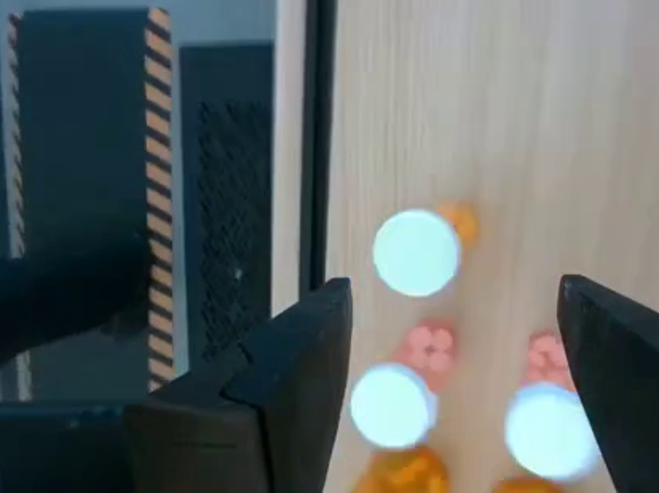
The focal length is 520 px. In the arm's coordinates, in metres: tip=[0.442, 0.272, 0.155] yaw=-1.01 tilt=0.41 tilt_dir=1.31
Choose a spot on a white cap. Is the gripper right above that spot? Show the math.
White cap: at (418, 246)
Where the gripper would land: (507, 244)
Gap right in the image ≈ -0.020 m
Gap up in the image ≈ 0.006 m
Image right, in the arm's axes = (cos(yaw), sin(yaw)) = (cos(-1.01), sin(-1.01)) = (0.532, -0.847)
Image up, in the arm's axes = (-sin(yaw), cos(yaw)) = (0.847, 0.532)
Move = gap right * image right + gap up * image up = -0.020 * (0.532, -0.847) + 0.006 * (0.847, 0.532) = (-0.006, 0.020) m
Target = tip + move = (0.442, 0.272) + (-0.006, 0.020) = (0.436, 0.292) m
Length of the move = sqrt((-0.006)^2 + 0.020^2) = 0.021 m
Lined up (within 0.02 m)? 0.021 >= 0.02, so no
